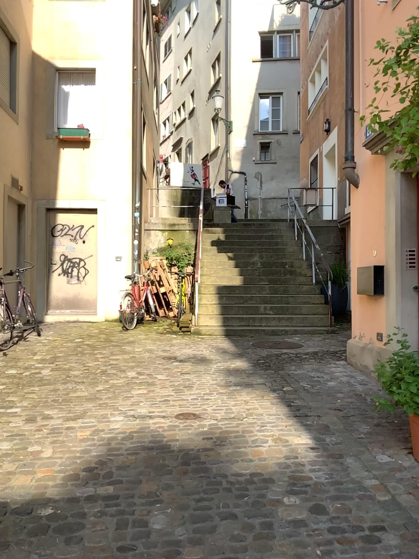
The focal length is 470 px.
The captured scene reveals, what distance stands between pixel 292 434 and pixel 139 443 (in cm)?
104

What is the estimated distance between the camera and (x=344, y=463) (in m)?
2.76

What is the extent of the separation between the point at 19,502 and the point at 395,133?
116 inches

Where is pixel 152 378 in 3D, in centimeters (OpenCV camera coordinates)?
(-58, 100, 466)

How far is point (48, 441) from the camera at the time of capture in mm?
3154

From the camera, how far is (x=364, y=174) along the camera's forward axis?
4.68 metres

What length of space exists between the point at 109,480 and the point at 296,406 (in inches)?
67.5

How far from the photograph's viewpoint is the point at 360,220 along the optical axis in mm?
4863

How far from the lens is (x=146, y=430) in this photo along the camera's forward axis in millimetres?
3328

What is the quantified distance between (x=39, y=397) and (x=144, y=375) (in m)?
1.06

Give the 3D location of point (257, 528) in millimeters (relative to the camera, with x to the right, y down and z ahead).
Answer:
(216, 1149, 2135)

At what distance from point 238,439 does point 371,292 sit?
2283 mm

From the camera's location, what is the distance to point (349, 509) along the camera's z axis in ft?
7.49

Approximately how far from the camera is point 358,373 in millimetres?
4660

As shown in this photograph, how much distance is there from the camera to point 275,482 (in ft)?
8.32

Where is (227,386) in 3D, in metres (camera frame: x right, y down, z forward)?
(0.15, 1.01, 4.34)

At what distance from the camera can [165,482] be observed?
2561 mm
